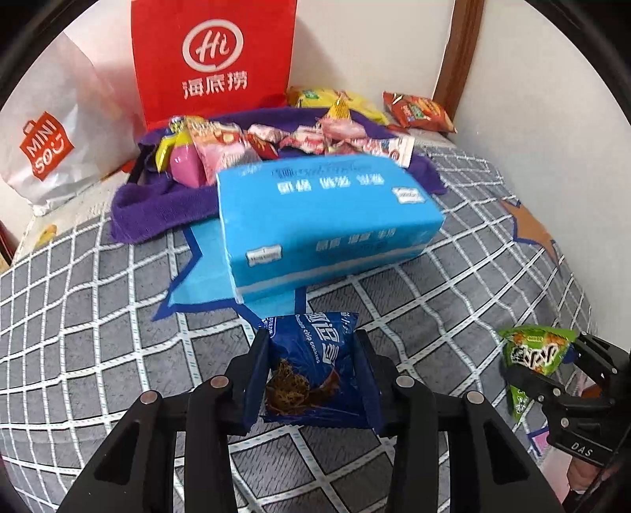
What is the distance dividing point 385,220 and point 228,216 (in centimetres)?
9.5

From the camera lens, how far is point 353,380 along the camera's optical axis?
104 mm

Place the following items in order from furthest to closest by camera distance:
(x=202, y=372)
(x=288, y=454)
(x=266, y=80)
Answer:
(x=266, y=80)
(x=202, y=372)
(x=288, y=454)

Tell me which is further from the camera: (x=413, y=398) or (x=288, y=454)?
(x=288, y=454)

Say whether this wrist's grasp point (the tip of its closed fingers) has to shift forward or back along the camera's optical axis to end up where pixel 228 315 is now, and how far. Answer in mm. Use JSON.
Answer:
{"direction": "forward", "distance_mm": 26}

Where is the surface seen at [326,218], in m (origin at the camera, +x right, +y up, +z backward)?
(0.009, 0.032, -0.137)

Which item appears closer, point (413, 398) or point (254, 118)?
point (413, 398)

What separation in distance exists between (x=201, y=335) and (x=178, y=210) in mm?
104

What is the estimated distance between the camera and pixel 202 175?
0.700 feet

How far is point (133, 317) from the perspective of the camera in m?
0.143

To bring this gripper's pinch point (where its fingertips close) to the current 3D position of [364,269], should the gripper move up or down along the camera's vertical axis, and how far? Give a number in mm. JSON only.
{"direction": "up", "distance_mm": 38}

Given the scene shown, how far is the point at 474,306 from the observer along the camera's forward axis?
0.586 ft

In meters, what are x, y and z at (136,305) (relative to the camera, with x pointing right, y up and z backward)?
(-0.133, -0.024, -0.149)

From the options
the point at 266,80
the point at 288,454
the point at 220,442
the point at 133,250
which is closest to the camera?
the point at 220,442

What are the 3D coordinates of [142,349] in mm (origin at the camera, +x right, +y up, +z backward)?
(-116, -52, -132)

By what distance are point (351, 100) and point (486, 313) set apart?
42.1 centimetres

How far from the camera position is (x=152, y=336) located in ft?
0.455

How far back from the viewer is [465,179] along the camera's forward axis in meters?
0.313

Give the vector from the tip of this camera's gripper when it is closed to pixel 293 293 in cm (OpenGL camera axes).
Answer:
(-1.2, 2.1, -4.1)

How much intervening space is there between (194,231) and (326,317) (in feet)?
0.478

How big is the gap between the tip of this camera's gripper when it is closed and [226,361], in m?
0.056

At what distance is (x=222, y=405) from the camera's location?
66 millimetres

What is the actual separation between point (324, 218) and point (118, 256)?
0.187 meters

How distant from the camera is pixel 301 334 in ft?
0.366

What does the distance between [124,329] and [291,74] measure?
49.8 centimetres

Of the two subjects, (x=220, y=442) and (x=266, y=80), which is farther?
(x=266, y=80)

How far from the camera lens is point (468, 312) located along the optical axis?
0.174 metres
